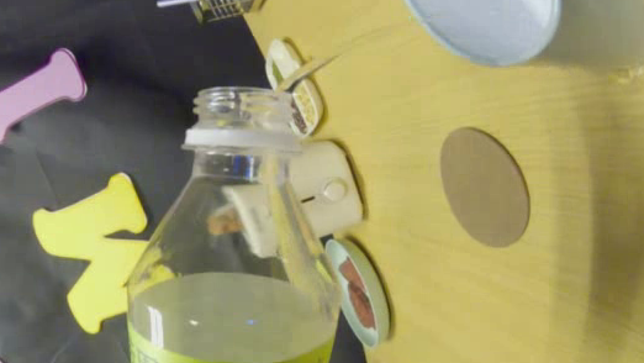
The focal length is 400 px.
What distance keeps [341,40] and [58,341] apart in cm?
93.1

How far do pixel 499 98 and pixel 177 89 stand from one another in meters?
0.694

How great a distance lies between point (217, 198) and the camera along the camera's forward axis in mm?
96

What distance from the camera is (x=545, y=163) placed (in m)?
0.247

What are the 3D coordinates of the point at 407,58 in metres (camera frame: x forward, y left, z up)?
(0.383, -0.093, 0.146)

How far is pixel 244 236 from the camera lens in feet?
0.301

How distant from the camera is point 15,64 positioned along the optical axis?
0.711 metres

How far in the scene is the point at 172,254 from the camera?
0.088m

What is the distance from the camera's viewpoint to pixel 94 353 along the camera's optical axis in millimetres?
732

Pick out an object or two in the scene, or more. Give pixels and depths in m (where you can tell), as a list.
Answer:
- small round dish (360, 293)
- bottle (228, 362): 0.078 m

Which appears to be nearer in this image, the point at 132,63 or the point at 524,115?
the point at 524,115

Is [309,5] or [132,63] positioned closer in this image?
[309,5]

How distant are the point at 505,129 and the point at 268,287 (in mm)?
261

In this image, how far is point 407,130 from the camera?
17.87 inches

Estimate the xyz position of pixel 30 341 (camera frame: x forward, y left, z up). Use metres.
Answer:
(0.691, 0.697, -0.416)

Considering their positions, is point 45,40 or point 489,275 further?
point 45,40

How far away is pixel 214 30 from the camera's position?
813mm

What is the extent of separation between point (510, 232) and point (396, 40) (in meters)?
0.235
